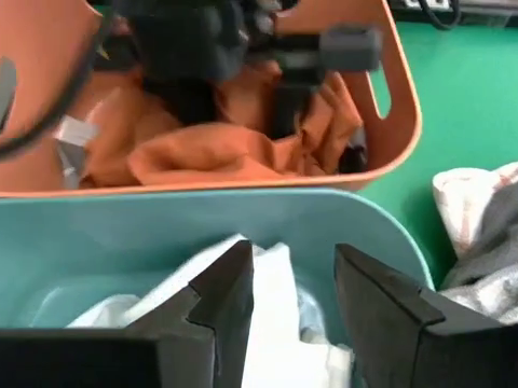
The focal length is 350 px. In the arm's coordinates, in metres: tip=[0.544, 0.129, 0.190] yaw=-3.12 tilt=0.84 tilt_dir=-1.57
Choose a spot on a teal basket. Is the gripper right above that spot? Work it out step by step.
Teal basket: pixel (42, 248)
Where the gripper would land: (276, 316)
Gap right in the picture ≈ -0.152 m
Gap up in the picture ≈ 0.039 m
Picture right, in the arm's axes = (cos(yaw), sin(yaw)) = (cos(-3.12), sin(-3.12)) = (-1.000, -0.022)
Picture up, in the arm's axes = (-sin(yaw), cos(yaw)) = (0.022, -1.000)
Move = gap right · picture right + gap up · picture up = -0.152 · (-1.000, -0.022) + 0.039 · (0.022, -1.000) = (0.153, -0.036) m
Target = tip + move = (0.544, 0.129) + (0.153, -0.036) = (0.697, 0.093) m
Distance to move = √(0.153² + (-0.036)²) = 0.157 m
Lined up (within 0.02 m)? 0.157 ≥ 0.02, so no
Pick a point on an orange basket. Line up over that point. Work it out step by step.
Orange basket: pixel (393, 119)
Where the gripper would land: (276, 316)
Gap right in the picture ≈ 0.075 m
Gap up in the picture ≈ 0.114 m
Picture right, in the arm's axes = (cos(yaw), sin(yaw)) = (cos(-3.12), sin(-3.12)) = (-1.000, -0.022)
Picture up, in the arm's axes = (-sin(yaw), cos(yaw)) = (0.022, -1.000)
Move = gap right · picture right + gap up · picture up = 0.075 · (-1.000, -0.022) + 0.114 · (0.022, -1.000) = (-0.072, -0.116) m
Target = tip + move = (0.544, 0.129) + (-0.072, -0.116) = (0.472, 0.013) m
Distance to move = √((-0.072)² + (-0.116)²) = 0.137 m
Already lined up (within 0.02 m)? 0.137 ≥ 0.02, so no
